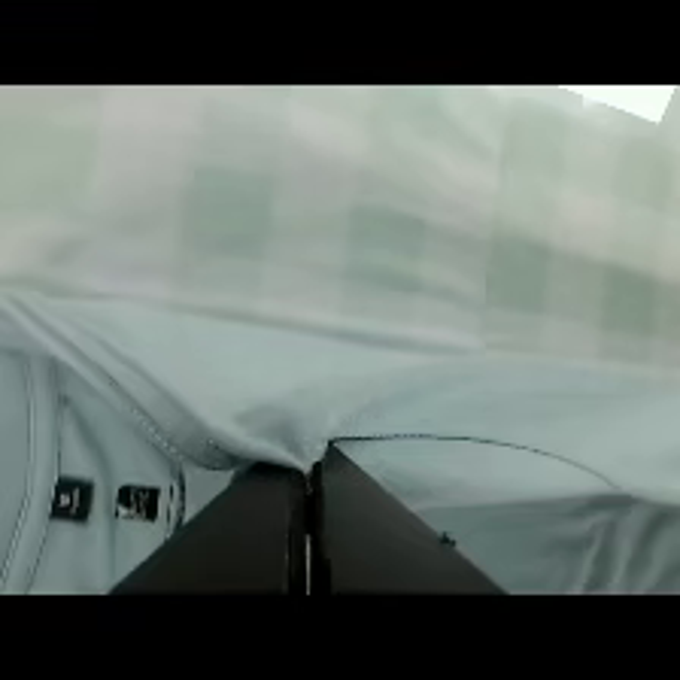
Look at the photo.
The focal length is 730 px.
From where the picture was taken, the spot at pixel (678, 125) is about 16.4 in away.
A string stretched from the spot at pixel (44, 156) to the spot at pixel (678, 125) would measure 13.5 in.
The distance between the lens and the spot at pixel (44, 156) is 11.2 in.
